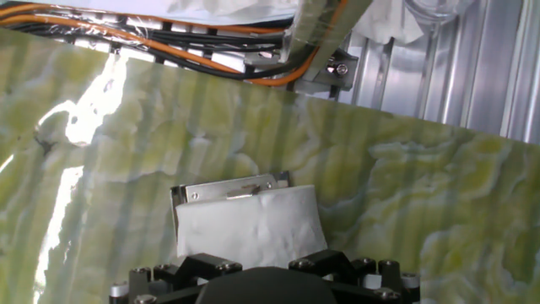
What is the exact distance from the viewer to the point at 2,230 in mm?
327

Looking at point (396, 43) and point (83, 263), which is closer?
point (83, 263)

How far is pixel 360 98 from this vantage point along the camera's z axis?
1.138ft

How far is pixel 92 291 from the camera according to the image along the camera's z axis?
32.8 cm

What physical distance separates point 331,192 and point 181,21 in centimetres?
20.0

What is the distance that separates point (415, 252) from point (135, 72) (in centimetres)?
29.6

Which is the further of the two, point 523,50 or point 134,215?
point 523,50

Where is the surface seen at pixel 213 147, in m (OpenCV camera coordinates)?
(-0.053, -0.001, 0.338)

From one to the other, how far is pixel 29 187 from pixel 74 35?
138mm

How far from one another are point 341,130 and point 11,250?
304mm

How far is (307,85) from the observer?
0.35 m

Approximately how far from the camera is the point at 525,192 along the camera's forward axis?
0.35 meters

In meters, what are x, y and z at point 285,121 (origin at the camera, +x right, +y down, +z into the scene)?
(0.012, -0.025, 0.342)

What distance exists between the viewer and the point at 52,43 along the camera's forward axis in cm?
33.3

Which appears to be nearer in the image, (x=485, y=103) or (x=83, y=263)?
(x=83, y=263)

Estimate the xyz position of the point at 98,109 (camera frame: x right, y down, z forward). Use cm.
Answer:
(-15.2, -3.4, 33.5)

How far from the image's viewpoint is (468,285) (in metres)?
0.34

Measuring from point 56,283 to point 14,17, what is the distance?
0.759 feet

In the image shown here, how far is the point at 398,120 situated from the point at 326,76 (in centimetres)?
7.7

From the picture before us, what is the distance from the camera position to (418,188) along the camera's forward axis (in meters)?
0.34

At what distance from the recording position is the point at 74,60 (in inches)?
13.20
